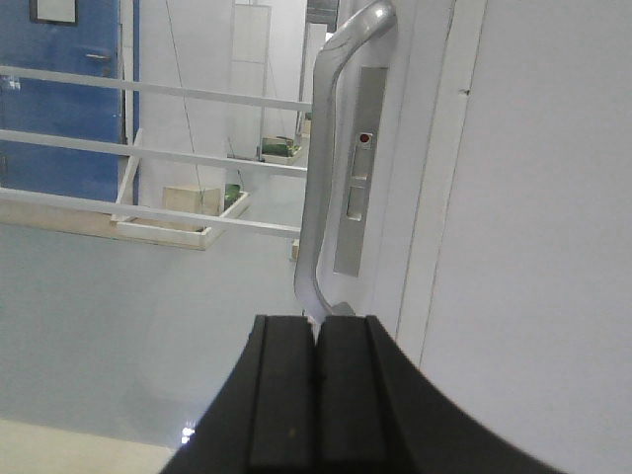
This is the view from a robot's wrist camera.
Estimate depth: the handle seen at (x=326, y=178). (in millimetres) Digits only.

484

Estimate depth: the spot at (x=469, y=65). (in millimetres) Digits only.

479

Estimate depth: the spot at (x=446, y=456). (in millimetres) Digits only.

69

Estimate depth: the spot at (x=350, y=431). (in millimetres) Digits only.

79

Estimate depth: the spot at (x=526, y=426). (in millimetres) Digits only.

580

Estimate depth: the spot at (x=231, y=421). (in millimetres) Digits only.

80

